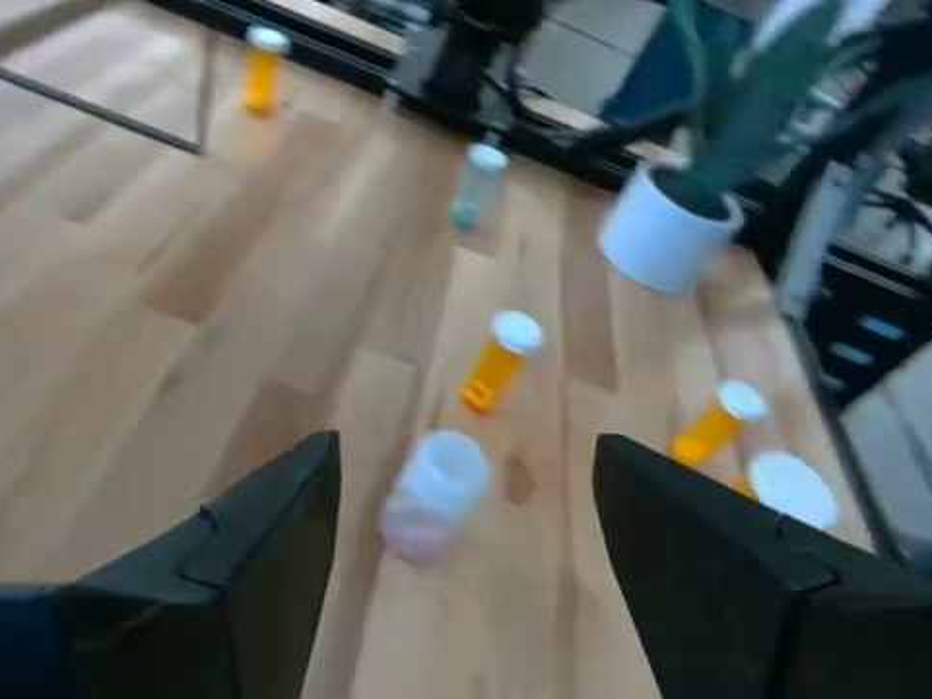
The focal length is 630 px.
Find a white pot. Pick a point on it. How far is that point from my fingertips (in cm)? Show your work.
Where the fingertips would meet: pixel (480, 465), depth ≈ 11.0 cm
White pot: pixel (661, 243), depth ≈ 51.8 cm
Ahead = object depth - fingertip depth = 51.8 - 11.0 = 40.8 cm
Right of the fingertips ≈ 18.7 cm
Down from the fingertips ≈ -11.1 cm
Straight-line distance = sqrt(ahead^2 + right^2 + down^2) = sqrt(40.8^2 + 18.7^2 + (-11.1)^2) = 46.2 cm
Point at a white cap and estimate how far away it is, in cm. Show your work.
Pixel: (791, 486)
Edge pixels: (751, 466), (837, 509)
Apparent size = sqrt((837 - 751)^2 + (509 - 466)^2) = 96 px
Real size ≈ 4.7 cm
Distance from the camera = focal length * real size / apparent size = 630 * 4.7 / 96 = 30.8 cm
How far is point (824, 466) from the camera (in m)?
0.452
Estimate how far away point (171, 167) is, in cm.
44.0
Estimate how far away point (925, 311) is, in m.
0.681
